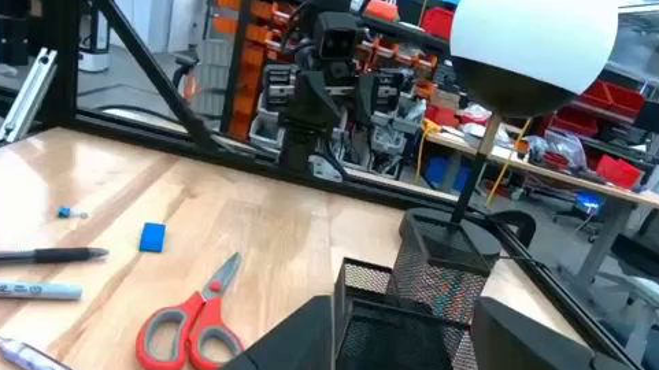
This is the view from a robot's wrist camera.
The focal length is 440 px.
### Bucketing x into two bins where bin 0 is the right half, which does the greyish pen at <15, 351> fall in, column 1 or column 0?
column 1

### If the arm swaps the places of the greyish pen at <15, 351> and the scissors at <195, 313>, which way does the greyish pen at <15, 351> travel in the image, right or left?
right

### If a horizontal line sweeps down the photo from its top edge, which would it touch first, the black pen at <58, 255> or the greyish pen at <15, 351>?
the black pen

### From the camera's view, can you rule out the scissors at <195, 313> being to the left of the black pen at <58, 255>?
yes

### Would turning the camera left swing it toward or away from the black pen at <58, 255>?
toward

